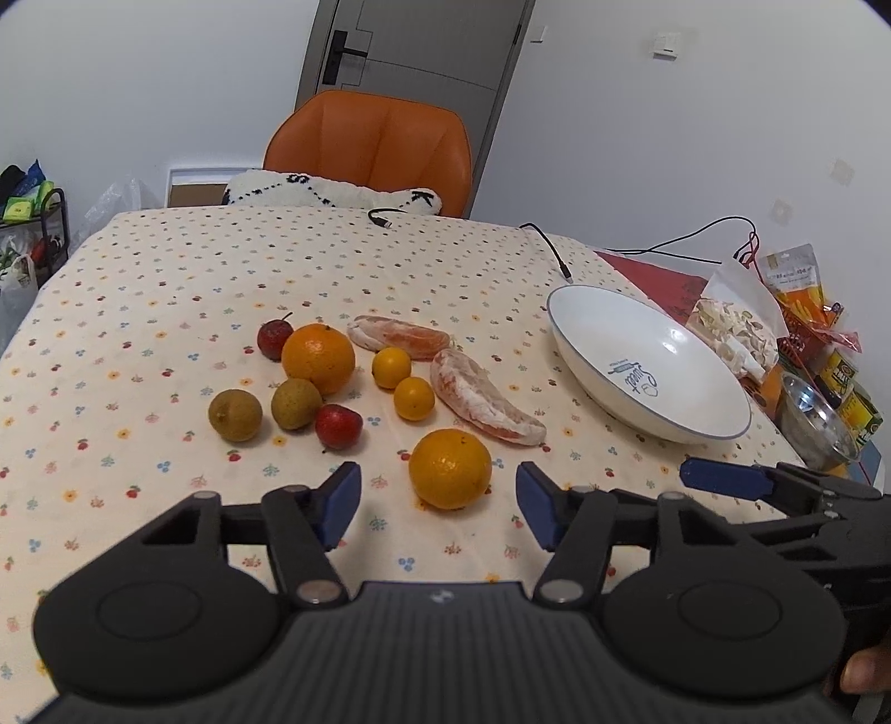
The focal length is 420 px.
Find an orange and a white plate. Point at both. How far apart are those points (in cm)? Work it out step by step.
Orange: pixel (317, 353), depth ≈ 21.5 cm
White plate: pixel (645, 368), depth ≈ 35.3 cm
Difference in the image plane ≈ 25.6 cm
Depth difference = 35.3 − 21.5 = 13.8 cm
Total distance = √(difference in the image plane² + depth difference²) = √(25.6² + 13.8²) = 29.1 cm
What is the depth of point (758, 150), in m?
0.667
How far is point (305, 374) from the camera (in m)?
0.214
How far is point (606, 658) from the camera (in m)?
0.043
